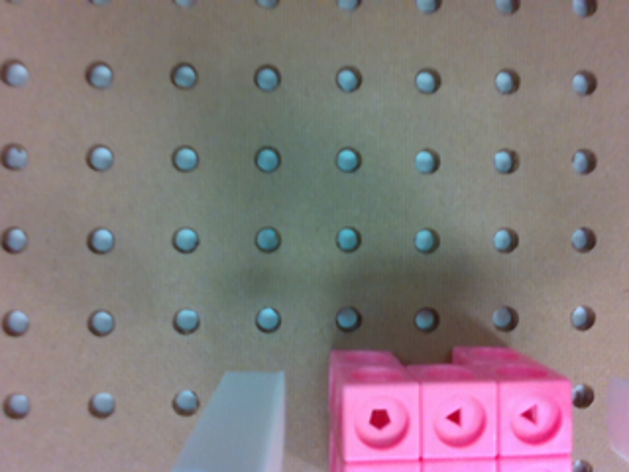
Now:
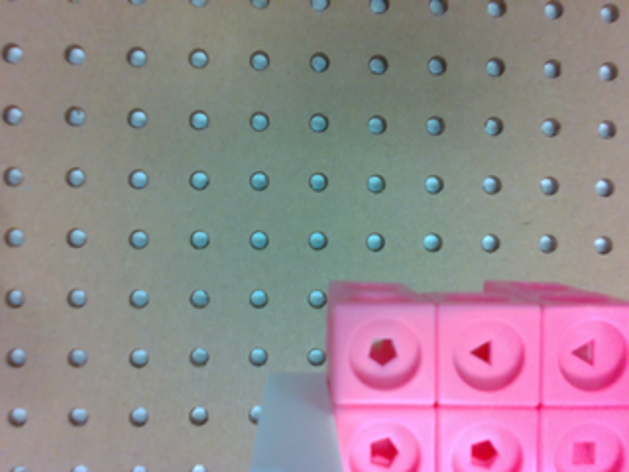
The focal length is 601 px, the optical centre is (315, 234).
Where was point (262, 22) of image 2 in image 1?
[270, 26]
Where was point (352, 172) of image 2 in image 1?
[394, 226]
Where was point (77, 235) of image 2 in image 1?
[19, 318]
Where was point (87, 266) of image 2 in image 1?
[32, 361]
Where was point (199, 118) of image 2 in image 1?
[185, 157]
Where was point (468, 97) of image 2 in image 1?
[550, 123]
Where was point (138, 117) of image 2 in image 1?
[102, 155]
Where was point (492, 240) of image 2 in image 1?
[584, 316]
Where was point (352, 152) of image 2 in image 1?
[394, 199]
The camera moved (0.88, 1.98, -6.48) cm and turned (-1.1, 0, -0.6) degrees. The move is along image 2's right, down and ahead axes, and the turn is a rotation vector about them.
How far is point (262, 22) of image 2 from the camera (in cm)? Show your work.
Match in image 1: (270, 26)
Lens distortion: small
Corrected for the turn = (270, 26) rotated by (1.1, 0, 0.6) degrees = (272, 13)
Disparity in x = 272 - 262 = 10 px
Pixels from centre = 272 - 315 = -43 px
Depth = (focal length * move right - pixels from centre * move ahead) / disparity = (601 * 0.88 - (-43) * (-6.48)) / 10 = (528.88 - 278.64) / 10 = 250.24 / 10 = 25.0 cm
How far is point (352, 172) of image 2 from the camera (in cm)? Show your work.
Match in image 1: (394, 226)
Lens distortion: small
Corrected for the turn = (394, 226) rotated by (1.1, 0, 0.6) degrees = (394, 215)
Disparity in y = 215 - 172 = 43 px
Pixels from centre = 215 - 234 = -19 px
Depth = (focal length * move down - pixels from centre * move ahead) / disparity = (601 * 1.98 - (-19) * (-6.48)) / 43 = (1189.98 - 123.12) / 43 = 1066.86 / 43 = 24.8 cm
